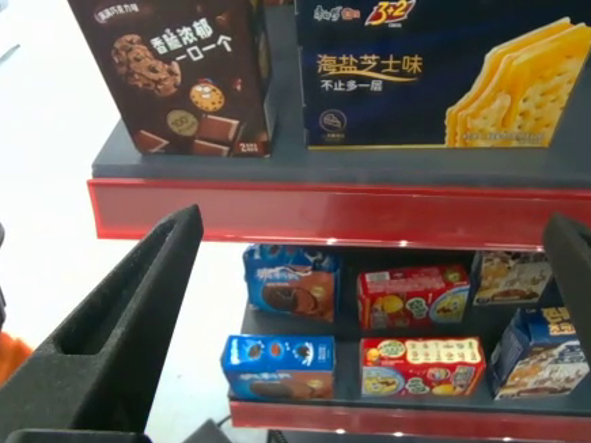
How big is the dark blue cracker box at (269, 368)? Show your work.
Actual size ≈ 13.2 cm
Edge pixels: (223, 368), (333, 368)
Size in the image = 333 − 223 = 110 px
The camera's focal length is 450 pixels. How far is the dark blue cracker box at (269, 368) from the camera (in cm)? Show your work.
Depth = focal length × actual size ÷ size in the image = 450 × 13.2 ÷ 110 = 54.0 cm
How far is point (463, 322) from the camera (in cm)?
64.4
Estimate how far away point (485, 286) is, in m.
0.629
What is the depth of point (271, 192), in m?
0.280
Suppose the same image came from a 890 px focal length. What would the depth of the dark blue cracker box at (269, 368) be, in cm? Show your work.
Depth = focal length × actual size ÷ size in the image = 890 × 13.2 ÷ 110 = 106.8 cm
